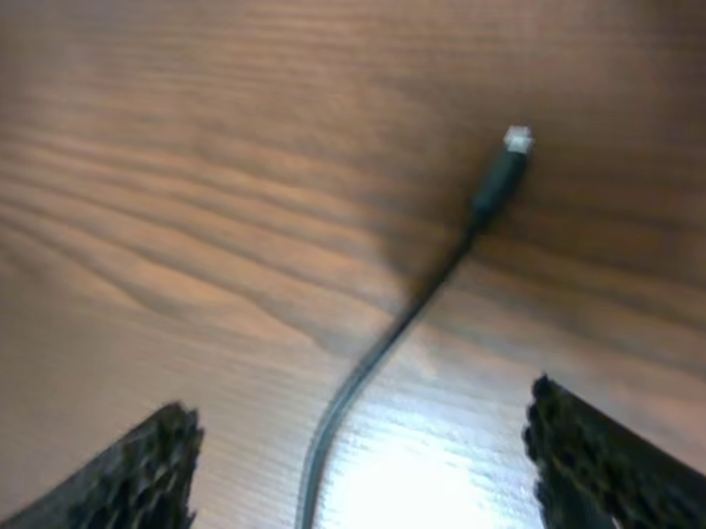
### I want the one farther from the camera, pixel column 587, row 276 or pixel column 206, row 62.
Pixel column 206, row 62.

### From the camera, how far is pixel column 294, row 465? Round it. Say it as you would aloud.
Eighteen centimetres.

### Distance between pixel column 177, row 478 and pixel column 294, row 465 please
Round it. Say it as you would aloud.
Ten centimetres.

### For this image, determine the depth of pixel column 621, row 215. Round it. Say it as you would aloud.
Fifteen centimetres.

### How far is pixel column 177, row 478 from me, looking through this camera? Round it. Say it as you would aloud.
Nine centimetres.

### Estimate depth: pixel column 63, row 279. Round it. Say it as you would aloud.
Twenty-three centimetres.

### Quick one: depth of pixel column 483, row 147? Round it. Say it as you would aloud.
Seventeen centimetres.

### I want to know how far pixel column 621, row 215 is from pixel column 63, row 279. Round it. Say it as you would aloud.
Twenty-four centimetres.

